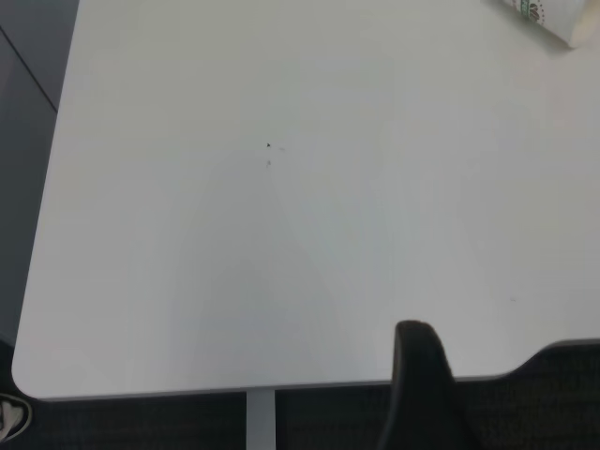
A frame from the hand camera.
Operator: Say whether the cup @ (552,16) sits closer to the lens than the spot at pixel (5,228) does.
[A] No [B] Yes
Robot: [B]
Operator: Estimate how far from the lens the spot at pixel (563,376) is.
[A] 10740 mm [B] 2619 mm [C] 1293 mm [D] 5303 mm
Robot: [C]
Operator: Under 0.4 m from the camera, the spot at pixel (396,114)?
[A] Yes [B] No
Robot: [B]
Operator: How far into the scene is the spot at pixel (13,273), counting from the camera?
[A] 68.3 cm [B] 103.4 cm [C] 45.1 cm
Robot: [B]
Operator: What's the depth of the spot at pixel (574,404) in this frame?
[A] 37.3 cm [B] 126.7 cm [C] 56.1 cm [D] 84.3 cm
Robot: [B]
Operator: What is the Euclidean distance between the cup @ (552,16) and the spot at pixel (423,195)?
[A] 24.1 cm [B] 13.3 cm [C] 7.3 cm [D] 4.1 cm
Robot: [A]
